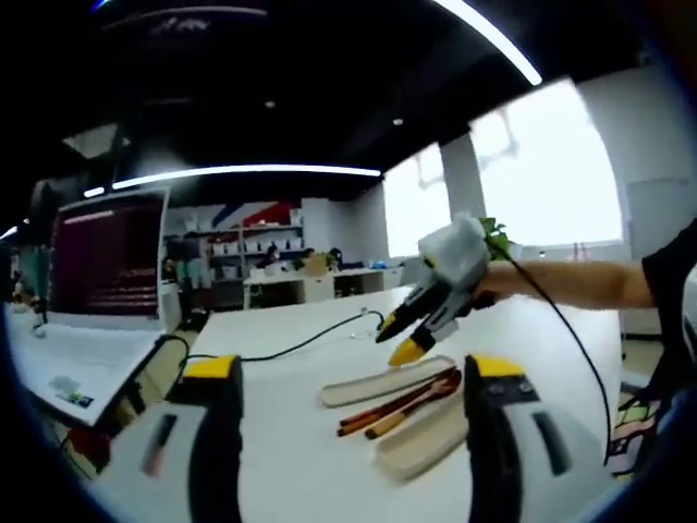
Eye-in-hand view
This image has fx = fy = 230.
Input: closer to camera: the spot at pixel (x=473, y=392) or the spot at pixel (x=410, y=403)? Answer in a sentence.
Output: It's the spot at pixel (x=473, y=392).
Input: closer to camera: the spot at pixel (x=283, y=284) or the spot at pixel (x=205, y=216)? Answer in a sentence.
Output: It's the spot at pixel (x=283, y=284).
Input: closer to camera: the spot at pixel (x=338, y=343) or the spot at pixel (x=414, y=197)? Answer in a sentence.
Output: It's the spot at pixel (x=338, y=343).
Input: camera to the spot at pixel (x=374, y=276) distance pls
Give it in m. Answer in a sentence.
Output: It's about 3.65 m away.
